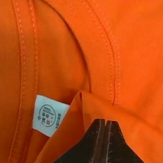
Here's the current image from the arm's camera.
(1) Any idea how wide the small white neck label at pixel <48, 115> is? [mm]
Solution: 20 mm.
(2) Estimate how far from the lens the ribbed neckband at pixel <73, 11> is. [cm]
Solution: 16.8 cm.
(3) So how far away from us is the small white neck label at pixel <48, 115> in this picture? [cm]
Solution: 18.7 cm.
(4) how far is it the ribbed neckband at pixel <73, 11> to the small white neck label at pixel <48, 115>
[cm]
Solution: 7.2 cm.
